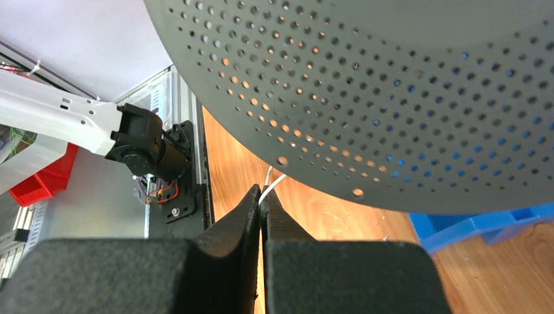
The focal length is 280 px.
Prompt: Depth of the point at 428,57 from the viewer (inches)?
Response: 3.0 in

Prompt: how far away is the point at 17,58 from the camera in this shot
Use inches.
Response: 23.3 in

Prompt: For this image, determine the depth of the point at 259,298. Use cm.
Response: 5.9 cm

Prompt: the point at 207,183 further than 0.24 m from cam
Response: Yes

